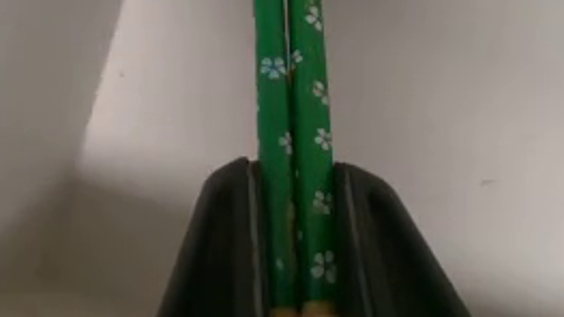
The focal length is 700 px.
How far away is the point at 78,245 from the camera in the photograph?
1.271ft

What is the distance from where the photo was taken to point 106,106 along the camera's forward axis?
1.257 feet

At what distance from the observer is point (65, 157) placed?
0.36 m

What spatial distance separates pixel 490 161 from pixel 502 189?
0.053 feet

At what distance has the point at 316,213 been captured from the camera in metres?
0.12

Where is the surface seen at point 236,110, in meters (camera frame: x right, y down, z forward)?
(-0.025, -0.025, 0.381)

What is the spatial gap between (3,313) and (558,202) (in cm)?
27.9

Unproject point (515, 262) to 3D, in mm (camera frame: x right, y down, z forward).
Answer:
(121, 55, 372)

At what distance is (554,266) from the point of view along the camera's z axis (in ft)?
1.22

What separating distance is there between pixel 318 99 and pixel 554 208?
0.911 ft

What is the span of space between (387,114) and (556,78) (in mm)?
86

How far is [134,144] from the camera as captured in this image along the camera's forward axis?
1.259ft

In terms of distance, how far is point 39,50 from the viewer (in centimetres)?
29.6

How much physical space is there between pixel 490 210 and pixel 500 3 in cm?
10.6

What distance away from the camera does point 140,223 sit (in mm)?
386

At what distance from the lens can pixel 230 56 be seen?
0.38 m

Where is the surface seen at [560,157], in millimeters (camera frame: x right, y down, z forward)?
(142, 0, 369)
